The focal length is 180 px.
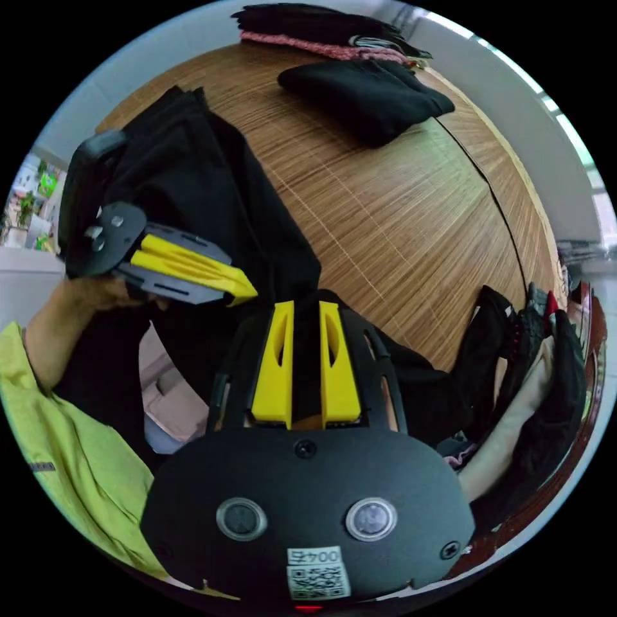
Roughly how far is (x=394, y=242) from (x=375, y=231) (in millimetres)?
37

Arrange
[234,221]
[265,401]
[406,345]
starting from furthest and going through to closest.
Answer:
[406,345] > [234,221] > [265,401]

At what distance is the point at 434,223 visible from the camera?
0.847 feet

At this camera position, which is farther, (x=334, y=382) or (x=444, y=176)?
(x=444, y=176)

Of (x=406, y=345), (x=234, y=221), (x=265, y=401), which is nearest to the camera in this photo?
(x=265, y=401)

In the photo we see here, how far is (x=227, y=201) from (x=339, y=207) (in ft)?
0.509

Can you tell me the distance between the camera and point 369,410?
0.060 meters

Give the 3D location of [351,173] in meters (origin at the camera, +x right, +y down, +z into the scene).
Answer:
(0.065, -0.221, 0.230)

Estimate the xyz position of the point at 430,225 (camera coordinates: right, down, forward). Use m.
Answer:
(0.214, -0.159, 0.257)

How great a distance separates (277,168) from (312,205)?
0.273 ft

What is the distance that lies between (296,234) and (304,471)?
0.231 m

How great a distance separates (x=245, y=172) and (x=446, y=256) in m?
0.359

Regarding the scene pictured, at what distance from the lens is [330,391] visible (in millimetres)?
68

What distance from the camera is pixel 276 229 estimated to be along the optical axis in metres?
0.210

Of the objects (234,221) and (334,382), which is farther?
(234,221)

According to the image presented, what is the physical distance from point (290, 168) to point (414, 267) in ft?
0.809

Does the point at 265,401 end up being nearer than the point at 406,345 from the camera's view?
Yes

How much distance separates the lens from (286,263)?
21.4 centimetres

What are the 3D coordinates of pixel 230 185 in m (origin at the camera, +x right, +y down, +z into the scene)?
(-0.107, -0.173, 0.192)

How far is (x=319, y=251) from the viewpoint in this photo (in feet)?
0.772

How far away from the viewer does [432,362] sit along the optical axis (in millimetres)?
280

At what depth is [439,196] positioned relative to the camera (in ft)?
0.838

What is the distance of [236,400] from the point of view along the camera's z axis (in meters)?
0.063
